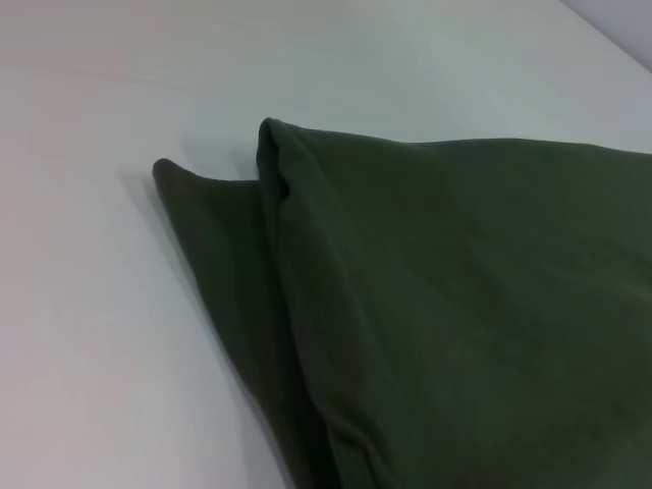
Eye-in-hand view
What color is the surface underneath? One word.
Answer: White
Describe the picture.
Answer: A folded piece of dark green fabric lies on a plain, pale surface.
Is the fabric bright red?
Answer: No, the fabric is dark green.
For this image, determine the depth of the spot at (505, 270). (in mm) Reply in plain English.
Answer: The spot at (505, 270) appears at a camera distance of 353 millimeters.
